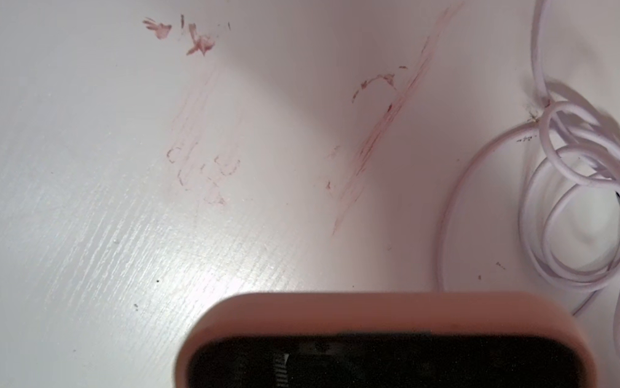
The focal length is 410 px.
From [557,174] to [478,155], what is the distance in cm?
4.6

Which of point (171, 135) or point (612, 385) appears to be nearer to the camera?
point (171, 135)

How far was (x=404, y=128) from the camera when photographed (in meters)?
0.19

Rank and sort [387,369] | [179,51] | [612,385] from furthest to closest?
[612,385]
[179,51]
[387,369]

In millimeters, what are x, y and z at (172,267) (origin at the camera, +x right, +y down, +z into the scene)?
(-61, 33, 205)

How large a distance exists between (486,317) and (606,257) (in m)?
0.20

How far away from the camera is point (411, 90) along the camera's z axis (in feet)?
0.62

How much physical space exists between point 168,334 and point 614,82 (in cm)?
25.0

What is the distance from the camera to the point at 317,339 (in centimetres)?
7.1

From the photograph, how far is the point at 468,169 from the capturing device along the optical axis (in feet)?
0.64

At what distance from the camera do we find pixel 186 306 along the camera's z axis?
0.689 ft

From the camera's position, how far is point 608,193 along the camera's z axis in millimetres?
200

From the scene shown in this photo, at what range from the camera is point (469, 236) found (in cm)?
20.5

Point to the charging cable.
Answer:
(586,190)

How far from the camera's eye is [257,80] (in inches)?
7.37

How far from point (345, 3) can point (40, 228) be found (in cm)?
15.7

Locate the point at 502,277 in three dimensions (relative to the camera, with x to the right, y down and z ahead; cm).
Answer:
(10.7, 4.3, 21.1)

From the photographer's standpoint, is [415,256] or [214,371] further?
[415,256]
